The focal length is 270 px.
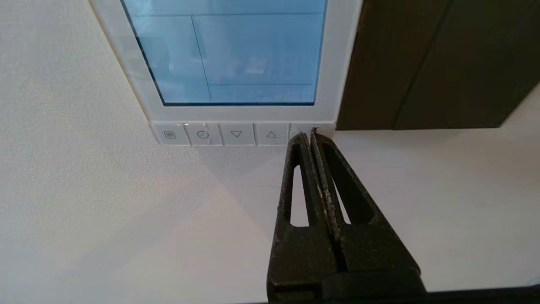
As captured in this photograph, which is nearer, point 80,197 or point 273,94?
point 273,94

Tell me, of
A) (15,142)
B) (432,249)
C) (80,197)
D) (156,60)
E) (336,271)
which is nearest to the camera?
(336,271)

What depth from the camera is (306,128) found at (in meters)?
0.119

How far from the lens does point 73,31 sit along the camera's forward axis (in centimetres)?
11.1

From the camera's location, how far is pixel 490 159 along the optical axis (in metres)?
0.179

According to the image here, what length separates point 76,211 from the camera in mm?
222

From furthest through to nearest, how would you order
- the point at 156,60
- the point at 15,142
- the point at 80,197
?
the point at 80,197 → the point at 15,142 → the point at 156,60

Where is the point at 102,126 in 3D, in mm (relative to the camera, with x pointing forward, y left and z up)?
(151, 95, 15)

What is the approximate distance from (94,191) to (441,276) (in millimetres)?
406

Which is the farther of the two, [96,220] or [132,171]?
[96,220]

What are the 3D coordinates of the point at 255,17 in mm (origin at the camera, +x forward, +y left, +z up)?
(89, 5, 45)

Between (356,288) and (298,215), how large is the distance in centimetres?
17.7

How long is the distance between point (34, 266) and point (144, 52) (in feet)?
1.186

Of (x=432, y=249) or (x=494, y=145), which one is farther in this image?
(x=432, y=249)

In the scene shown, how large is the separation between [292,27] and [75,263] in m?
0.362

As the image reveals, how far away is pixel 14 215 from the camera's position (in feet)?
0.745

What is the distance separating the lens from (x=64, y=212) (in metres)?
0.223

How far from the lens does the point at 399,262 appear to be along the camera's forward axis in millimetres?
69

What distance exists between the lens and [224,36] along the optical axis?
0.309 feet

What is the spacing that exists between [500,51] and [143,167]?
0.643ft

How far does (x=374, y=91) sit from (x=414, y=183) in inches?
4.49

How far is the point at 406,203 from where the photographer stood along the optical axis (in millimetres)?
217

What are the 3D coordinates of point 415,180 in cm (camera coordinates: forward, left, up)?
(19.3, -10.3, -1.9)
